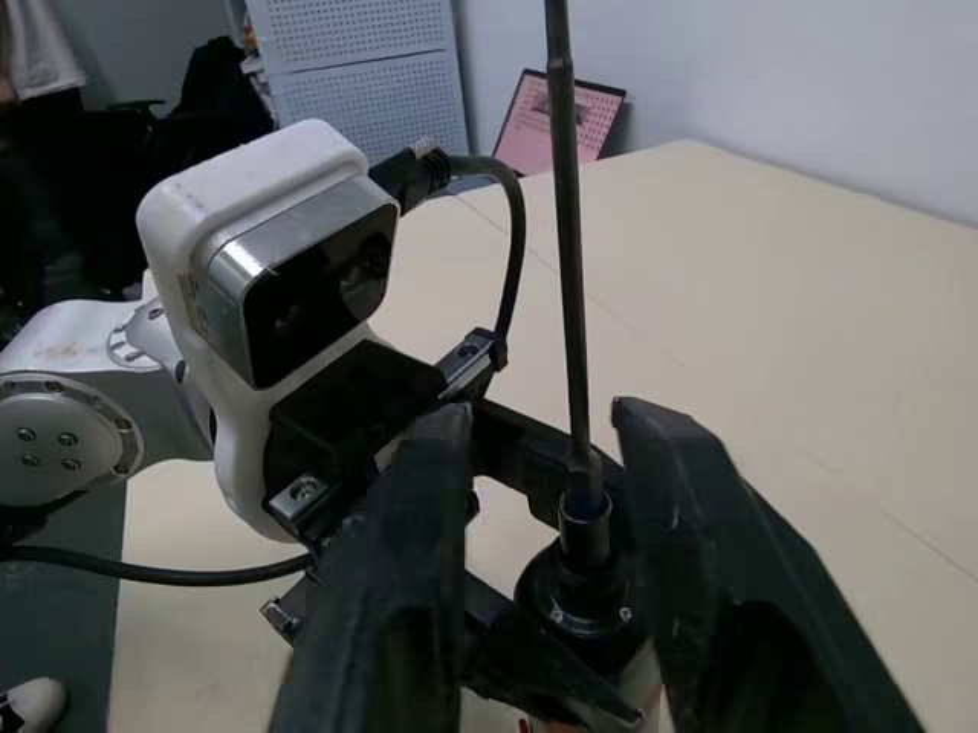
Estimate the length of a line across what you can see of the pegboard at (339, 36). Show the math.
True span ≈ 39.3 cm
Edges: (259, 36), (453, 36)
Span in pixels = 453 − 259 = 194 px
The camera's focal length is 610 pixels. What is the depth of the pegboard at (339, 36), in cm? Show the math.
Depth = focal length × true span ÷ span in pixels = 610 × 39.3 ÷ 194 = 123.6 cm
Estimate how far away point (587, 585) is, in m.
0.125
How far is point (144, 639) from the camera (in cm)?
29.4
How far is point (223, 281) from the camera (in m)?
0.110
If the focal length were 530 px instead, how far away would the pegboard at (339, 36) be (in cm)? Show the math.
Depth = focal length × true span ÷ span in pixels = 530 × 39.3 ÷ 194 = 107.4 cm
